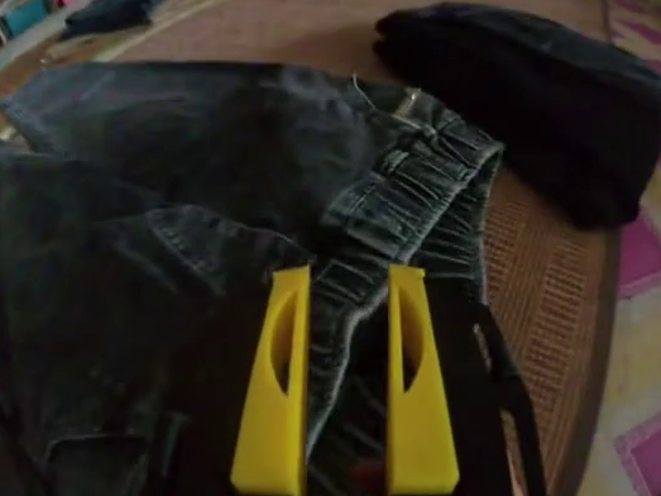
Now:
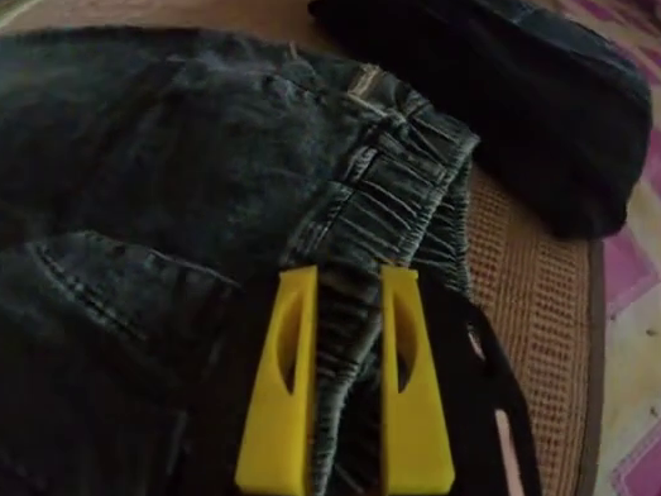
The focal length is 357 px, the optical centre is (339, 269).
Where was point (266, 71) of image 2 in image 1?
[331, 96]
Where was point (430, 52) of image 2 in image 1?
[467, 78]
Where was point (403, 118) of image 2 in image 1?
[434, 130]
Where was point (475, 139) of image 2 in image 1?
[498, 147]
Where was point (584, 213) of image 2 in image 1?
[599, 202]
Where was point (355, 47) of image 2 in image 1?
[410, 78]
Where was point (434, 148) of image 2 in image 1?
[458, 153]
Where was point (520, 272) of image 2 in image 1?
[533, 251]
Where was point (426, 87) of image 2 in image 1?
[460, 107]
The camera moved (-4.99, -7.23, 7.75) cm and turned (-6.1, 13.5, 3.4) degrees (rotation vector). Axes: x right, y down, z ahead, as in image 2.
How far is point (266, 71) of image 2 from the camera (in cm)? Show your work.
Match in image 1: (331, 96)
Lens distortion: too large to triangulate
Estimated depth ≈ 34.8 cm
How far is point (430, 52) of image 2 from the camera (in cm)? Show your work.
Match in image 1: (467, 78)
Lens distortion: too large to triangulate
Estimated depth ≈ 37.9 cm
